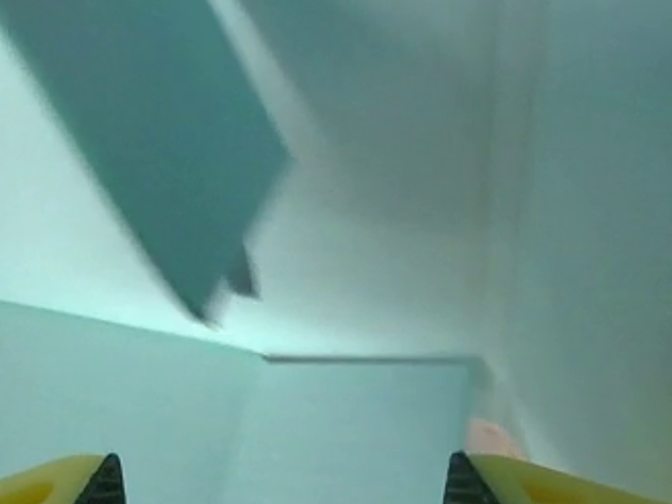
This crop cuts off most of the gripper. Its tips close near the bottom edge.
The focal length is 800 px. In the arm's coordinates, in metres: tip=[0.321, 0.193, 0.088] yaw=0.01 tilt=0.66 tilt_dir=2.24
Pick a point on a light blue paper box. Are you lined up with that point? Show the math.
Light blue paper box: at (9, 280)
Going straight down, the gripper lands at: (445, 383)
Gap right in the image ≈ -0.086 m
Gap up in the image ≈ 0.021 m
Image right, in the arm's axes = (cos(yaw), sin(yaw)) = (cos(0.01), sin(0.01)) = (1.000, 0.010)
Image up, in the arm's axes = (-sin(yaw), cos(yaw)) = (-0.010, 1.000)
Move = gap right * image right + gap up * image up = -0.086 * (1.000, 0.010) + 0.021 * (-0.010, 1.000) = (-0.086, 0.020) m
Target = tip + move = (0.321, 0.193) + (-0.086, 0.020) = (0.235, 0.213) m
Length of the move = sqrt((-0.086)^2 + 0.020^2) = 0.088 m
Lined up (within 0.02 m)? 0.088 >= 0.02, so no
